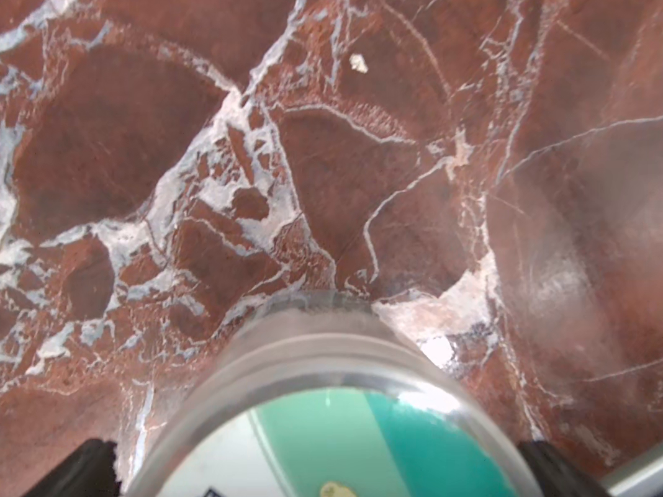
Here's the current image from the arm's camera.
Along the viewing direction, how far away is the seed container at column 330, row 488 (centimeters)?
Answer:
7.1 centimeters
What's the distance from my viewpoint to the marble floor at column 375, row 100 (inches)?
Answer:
6.4 inches
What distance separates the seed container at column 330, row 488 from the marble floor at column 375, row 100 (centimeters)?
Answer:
12.9 centimeters
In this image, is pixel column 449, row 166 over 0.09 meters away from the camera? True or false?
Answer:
true
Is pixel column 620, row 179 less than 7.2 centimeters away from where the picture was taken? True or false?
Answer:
false
